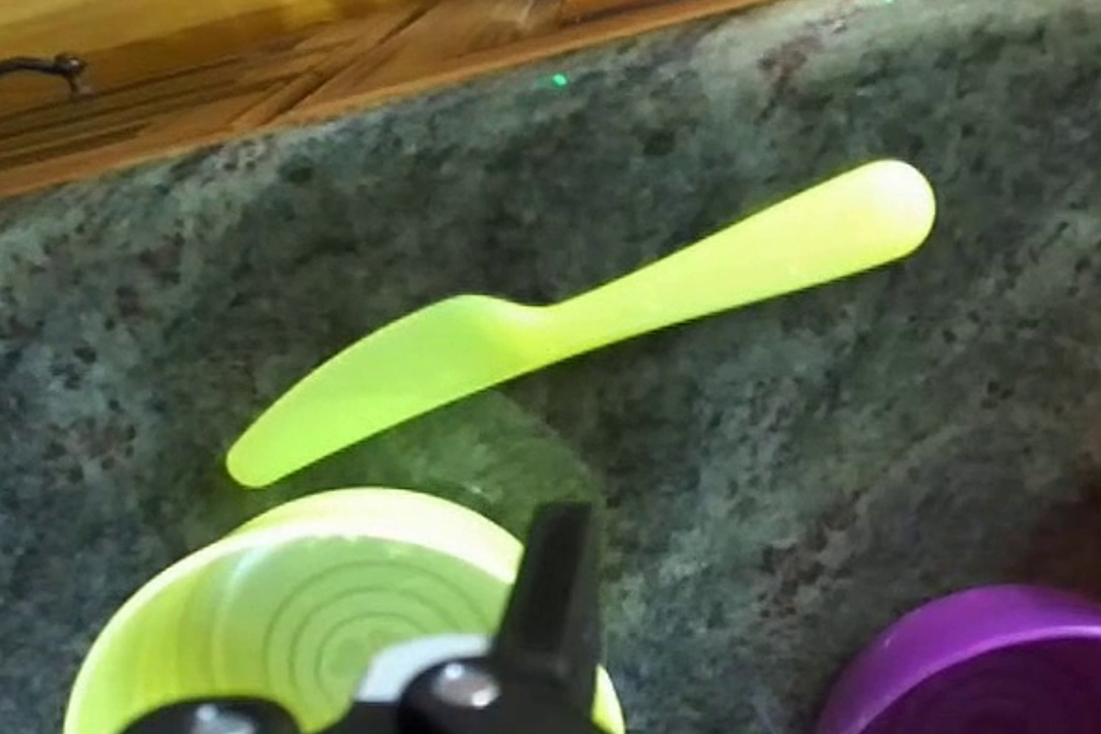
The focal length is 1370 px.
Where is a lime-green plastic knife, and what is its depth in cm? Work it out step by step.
Position in the image: (850, 225)
Edge pixels: (244, 431), (930, 187)
Span in pixels = sqrt((930 - 244)^2 + (431 - 187)^2) = 728 px
True span ≈ 16.8 cm
Depth = focal length * true span / span in pixels = 1370 * 16.8 / 728 = 31.6 cm
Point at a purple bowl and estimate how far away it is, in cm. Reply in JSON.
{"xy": [1032, 723], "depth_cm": 36.5}
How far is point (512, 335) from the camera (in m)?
0.31
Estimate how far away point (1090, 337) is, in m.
0.33
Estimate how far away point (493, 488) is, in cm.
33.1
